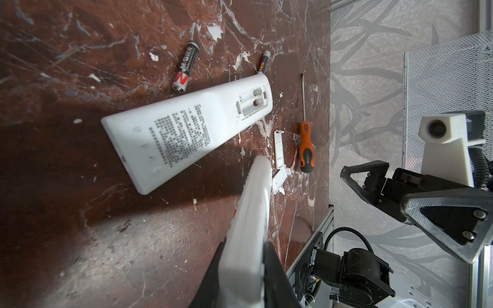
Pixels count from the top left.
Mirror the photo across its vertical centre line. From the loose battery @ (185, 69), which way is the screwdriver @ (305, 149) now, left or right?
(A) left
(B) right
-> A
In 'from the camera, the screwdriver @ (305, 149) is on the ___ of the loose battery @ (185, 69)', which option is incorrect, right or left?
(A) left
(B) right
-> A
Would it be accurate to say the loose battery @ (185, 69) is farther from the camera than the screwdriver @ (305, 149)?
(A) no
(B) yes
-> A
